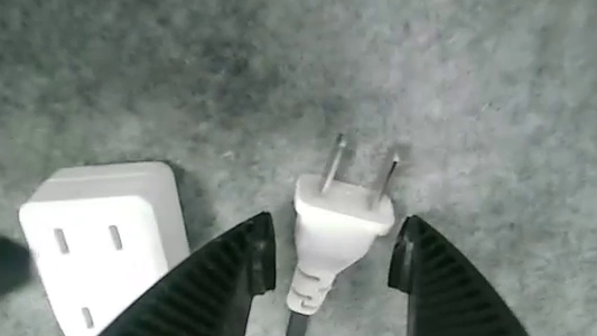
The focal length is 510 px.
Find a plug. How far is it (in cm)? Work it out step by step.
Pixel: (343, 216)
Endpoints: (296, 222), (388, 229)
Span in the image = sqrt((388 - 296)^2 + (229 - 222)^2) = 92 px
Physical span: about 2.4 cm
Distance = focal length * physical span / span in the image = 510 * 2.4 / 92 = 13.3 cm
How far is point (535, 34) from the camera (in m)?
0.12
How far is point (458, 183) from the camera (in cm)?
13.8
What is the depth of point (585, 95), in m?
0.13
